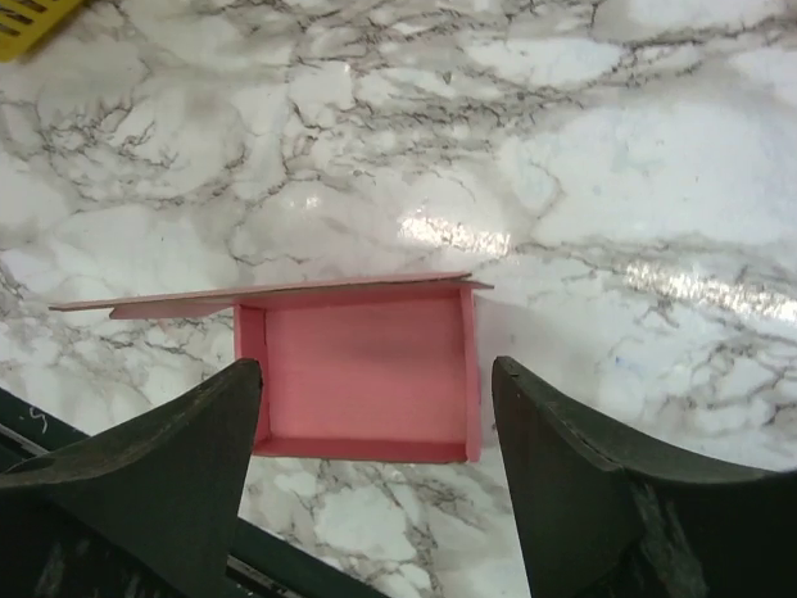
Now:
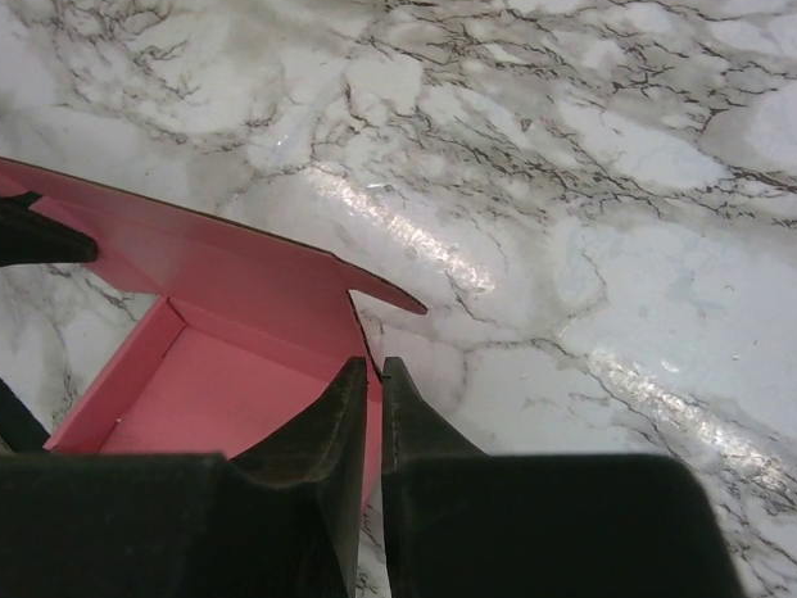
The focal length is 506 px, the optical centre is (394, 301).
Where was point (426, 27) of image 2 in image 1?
[340, 31]
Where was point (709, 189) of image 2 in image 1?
[614, 69]
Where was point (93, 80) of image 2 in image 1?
[92, 182]
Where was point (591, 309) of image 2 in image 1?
[554, 205]
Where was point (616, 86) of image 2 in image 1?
[509, 16]
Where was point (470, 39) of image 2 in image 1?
[378, 26]
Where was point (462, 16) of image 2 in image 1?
[364, 10]
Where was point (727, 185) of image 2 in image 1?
[628, 60]
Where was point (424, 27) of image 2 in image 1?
[338, 32]
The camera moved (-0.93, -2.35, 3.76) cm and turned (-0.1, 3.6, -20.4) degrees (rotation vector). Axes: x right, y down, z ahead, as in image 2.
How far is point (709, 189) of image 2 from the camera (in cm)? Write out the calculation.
In image 1: (614, 69)
Lens distortion: small
With the camera's turn undone = (614, 69) rotated by (0.1, -3.6, 20.4) degrees = (642, 158)
Disparity in x = 642 - 709 = -67 px
Pixels from centre = 642 - 394 = 248 px
Depth = (focal length · move right - pixels from centre · move ahead) / disparity = (506 · (-0.93) - 248 · 3.76) / (-67) = (-470.58 - 932.48) / (-67) = -1403.06 / (-67) = 20.9 cm
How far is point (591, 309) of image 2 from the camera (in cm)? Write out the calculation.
In image 1: (554, 205)
Lens distortion: small
With the camera's turn undone = (554, 205) rotated by (0.1, -3.6, 20.4) degrees = (543, 261)
Disparity in x = 543 - 591 = -48 px
Pixels from centre = 543 - 394 = 149 px
Depth = (focal length · move right - pixels from centre · move ahead) / disparity = (506 · (-0.93) - 149 · 3.76) / (-48) = (-470.58 - 560.24) / (-48) = -1030.82 / (-48) = 21.5 cm
